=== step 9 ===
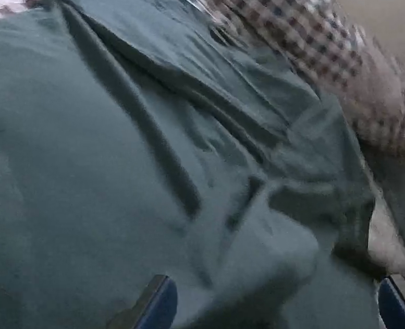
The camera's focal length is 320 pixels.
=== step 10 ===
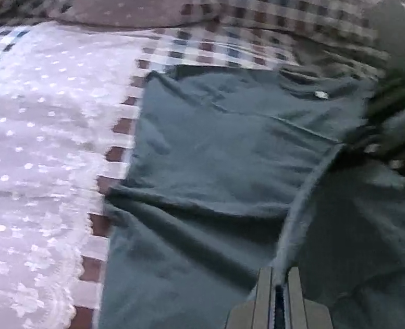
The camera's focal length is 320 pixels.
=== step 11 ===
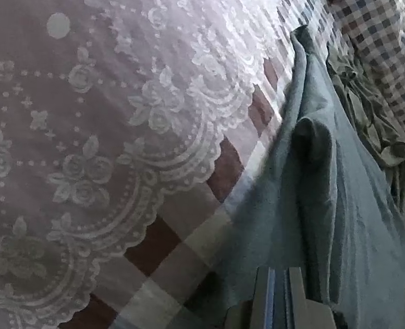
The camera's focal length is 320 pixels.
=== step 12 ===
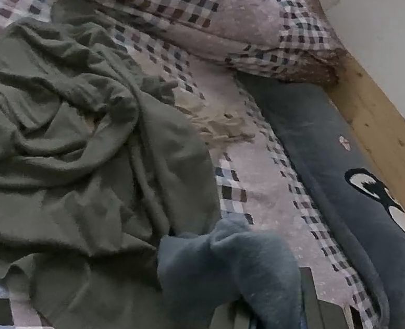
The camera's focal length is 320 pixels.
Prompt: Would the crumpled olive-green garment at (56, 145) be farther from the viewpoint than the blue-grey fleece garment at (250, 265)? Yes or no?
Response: Yes.

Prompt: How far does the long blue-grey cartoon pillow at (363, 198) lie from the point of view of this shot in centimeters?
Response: The camera sees the long blue-grey cartoon pillow at (363, 198) at a depth of 81.4 cm.

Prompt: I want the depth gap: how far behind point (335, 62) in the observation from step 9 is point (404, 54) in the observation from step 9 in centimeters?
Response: The depth of point (404, 54) in the observation from step 9 minus the depth of point (335, 62) in the observation from step 9 comes out to 40.6 cm.

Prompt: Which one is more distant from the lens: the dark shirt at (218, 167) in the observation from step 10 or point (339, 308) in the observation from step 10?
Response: Measured from the camera, the farther of the dark shirt at (218, 167) in the observation from step 10 and point (339, 308) in the observation from step 10 is the dark shirt at (218, 167) in the observation from step 10.

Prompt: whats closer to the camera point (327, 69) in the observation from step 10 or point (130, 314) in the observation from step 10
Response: Between point (130, 314) in the observation from step 10 and point (327, 69) in the observation from step 10, the nearer to the camera turns out to be point (130, 314) in the observation from step 10.

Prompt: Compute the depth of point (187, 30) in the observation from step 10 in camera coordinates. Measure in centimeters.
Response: The camera sees point (187, 30) in the observation from step 10 at a depth of 60.2 cm.

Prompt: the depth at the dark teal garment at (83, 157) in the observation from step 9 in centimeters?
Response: By my estimate, the dark teal garment at (83, 157) in the observation from step 9 is 19.5 cm from the camera.

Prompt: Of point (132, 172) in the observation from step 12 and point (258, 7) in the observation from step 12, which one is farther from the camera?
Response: Of the two, point (258, 7) in the observation from step 12 and point (132, 172) in the observation from step 12, the farther is point (258, 7) in the observation from step 12.

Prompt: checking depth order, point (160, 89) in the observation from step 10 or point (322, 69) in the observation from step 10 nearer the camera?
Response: Point (160, 89) in the observation from step 10 and point (322, 69) in the observation from step 10 differ in depth, and the closer of them is point (160, 89) in the observation from step 10.

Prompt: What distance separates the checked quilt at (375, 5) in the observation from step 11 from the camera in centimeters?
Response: Seen from the camera, the checked quilt at (375, 5) in the observation from step 11 lies at a depth of 73.9 cm.

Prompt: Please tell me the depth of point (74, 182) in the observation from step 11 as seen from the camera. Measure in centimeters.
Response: Looking through the camera, point (74, 182) in the observation from step 11 is about 11.9 cm away.

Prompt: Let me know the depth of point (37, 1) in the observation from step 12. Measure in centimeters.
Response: In camera coordinates, point (37, 1) in the observation from step 12 has a depth of 48.8 cm.

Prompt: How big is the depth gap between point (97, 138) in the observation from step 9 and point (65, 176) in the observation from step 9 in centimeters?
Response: Along the optical axis, point (97, 138) in the observation from step 9 is offset behind point (65, 176) in the observation from step 9 by 3.6 cm.

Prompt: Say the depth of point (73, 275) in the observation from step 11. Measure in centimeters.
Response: Point (73, 275) in the observation from step 11 has a depth from the camera of 12.6 cm.

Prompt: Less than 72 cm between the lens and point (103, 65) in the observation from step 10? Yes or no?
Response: Yes.

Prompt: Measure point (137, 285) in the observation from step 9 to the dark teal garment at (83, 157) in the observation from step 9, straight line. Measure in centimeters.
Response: distance from point (137, 285) in the observation from step 9 to the dark teal garment at (83, 157) in the observation from step 9 is roughly 8.5 cm

